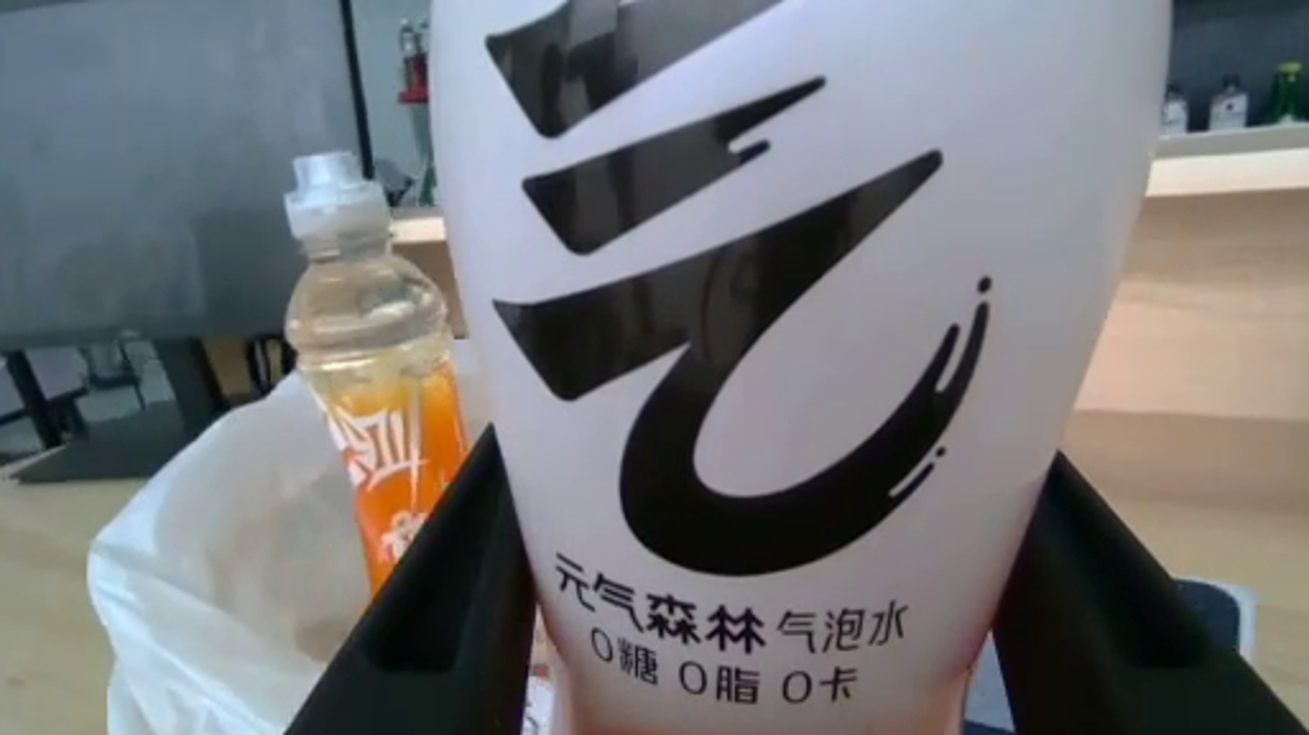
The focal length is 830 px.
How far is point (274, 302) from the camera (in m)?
0.713
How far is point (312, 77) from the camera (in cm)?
66.5
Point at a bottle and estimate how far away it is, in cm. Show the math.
Location: (368, 315)
Edges: (310, 384), (451, 337)
Apparent size = sqrt((451 - 310)**2 + (384 - 337)**2) = 149 px
Physical size ~ 6.0 cm
Depth = focal length * physical size / apparent size = 830 * 6.0 / 149 = 33.4 cm
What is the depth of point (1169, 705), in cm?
7.4
